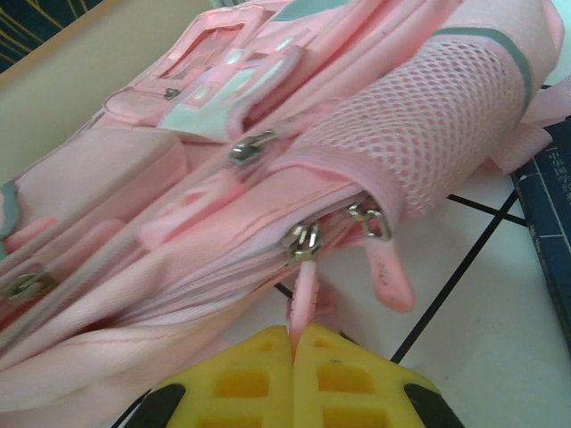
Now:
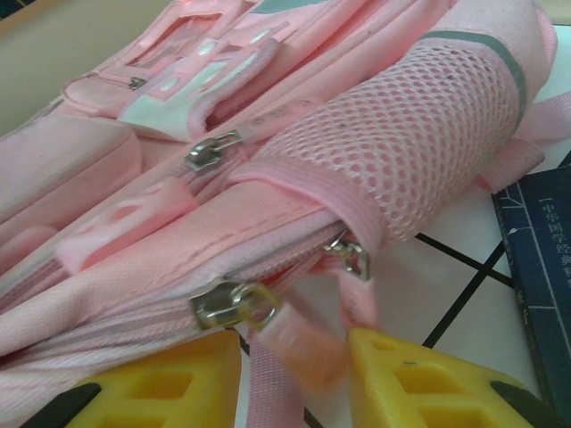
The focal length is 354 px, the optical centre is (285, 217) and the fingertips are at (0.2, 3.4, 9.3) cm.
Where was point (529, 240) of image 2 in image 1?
[538, 184]
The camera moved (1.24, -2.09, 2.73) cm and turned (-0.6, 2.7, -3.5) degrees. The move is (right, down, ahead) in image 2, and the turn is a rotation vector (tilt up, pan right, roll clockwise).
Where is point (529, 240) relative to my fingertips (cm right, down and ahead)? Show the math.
Same point in image 1: (538, 184)
Lens distortion: small
Corrected for the turn = (538, 184) rotated by (0.6, -2.7, 3.5) degrees = (515, 196)
Shift in y = 196 - 240 = -44 px
Pixels from centre = 196 - 217 = -21 px
Depth = (focal length × move down - pixels from centre × move ahead) / shift = (354 × (-2.09) - (-21) × 2.73) / (-44) = (-739.86 - (-57.33)) / (-44) = -682.53 / (-44) = 15.5 cm
Right of the camera ≈ 10.9 cm
Down from the camera ≈ 1.0 cm
Offset = (right, down, depth) - fingertips = (10.9, 1.0, 15.5) - (0.2, 3.4, 9.3) = (10.7, -2.4, 6.2) cm
Would closing now pinch that exact spot? no
